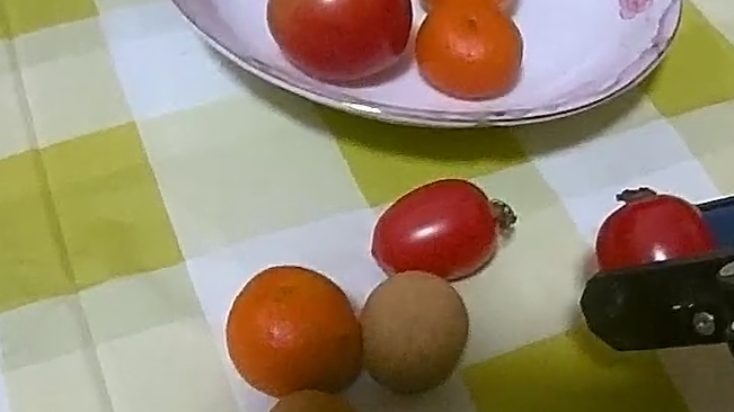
- If this image were a map with north pointing down, which of the oval tomato near 436,227 or the larger brown fruit near 414,331 would lie further north?
= the larger brown fruit
- If objects in the photo were listed from top to bottom, which of the larger brown fruit near 414,331 or the oval tomato near 436,227 would come later?
= the larger brown fruit
